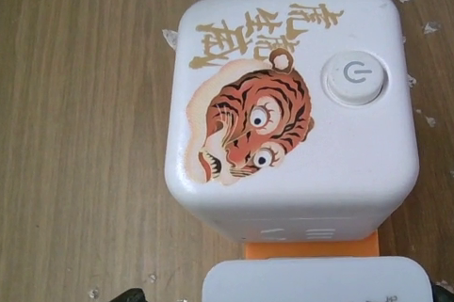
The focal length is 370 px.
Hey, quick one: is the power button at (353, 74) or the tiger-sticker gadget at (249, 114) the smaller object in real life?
The power button

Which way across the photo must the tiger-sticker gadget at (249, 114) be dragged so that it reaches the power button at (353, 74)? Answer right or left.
Right

